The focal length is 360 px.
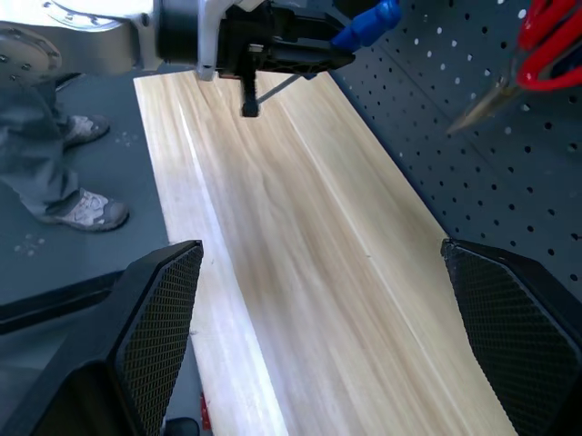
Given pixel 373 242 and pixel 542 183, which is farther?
pixel 373 242

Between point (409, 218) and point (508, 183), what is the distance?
11.8 centimetres

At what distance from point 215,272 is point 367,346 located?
157 millimetres

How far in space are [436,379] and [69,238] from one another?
112.3cm

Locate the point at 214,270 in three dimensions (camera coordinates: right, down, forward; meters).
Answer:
(-0.071, 0.051, 0.351)

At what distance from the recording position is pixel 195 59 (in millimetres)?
230

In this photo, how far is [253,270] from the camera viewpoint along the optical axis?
354 mm

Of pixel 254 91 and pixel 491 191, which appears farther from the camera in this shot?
pixel 491 191

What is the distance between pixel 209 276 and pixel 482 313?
11.46 inches

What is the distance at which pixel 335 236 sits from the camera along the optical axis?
384 millimetres

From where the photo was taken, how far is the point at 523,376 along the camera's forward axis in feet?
0.230

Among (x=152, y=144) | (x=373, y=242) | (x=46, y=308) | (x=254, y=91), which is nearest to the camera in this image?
(x=254, y=91)

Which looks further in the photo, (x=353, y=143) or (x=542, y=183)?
(x=353, y=143)

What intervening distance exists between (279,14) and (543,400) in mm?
271

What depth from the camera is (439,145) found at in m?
0.370

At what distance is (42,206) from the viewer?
3.317 ft

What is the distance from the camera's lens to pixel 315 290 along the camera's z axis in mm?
346

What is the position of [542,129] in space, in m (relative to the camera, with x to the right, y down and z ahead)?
(0.187, -0.065, 0.260)

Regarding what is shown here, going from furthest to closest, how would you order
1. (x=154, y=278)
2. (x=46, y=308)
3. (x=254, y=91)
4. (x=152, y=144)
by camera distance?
(x=46, y=308) → (x=152, y=144) → (x=254, y=91) → (x=154, y=278)

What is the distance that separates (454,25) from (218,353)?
0.351 meters

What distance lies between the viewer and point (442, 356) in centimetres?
31.6

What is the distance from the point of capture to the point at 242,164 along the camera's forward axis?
17.19 inches

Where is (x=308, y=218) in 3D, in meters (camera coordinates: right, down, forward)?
(0.024, 0.001, 0.396)
